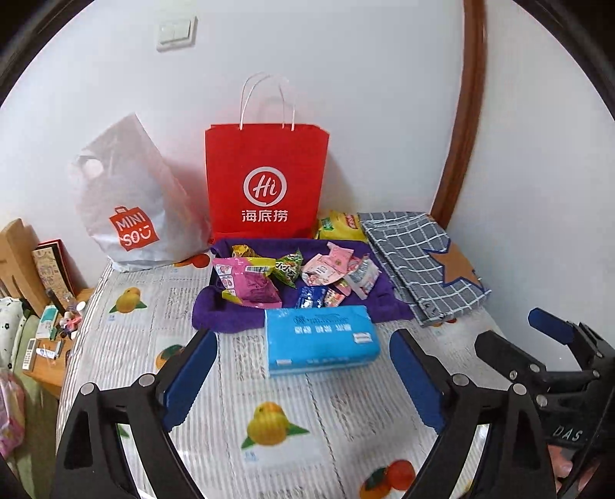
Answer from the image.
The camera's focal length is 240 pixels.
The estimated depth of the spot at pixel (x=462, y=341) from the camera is 38 cm.
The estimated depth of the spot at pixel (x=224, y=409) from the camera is 26 cm.
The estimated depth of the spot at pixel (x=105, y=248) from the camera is 37 cm.
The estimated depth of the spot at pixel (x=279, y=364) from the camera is 28 cm.
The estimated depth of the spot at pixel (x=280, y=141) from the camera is 38 cm.
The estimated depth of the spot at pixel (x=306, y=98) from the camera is 44 cm.
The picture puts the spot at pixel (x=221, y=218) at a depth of 47 cm.
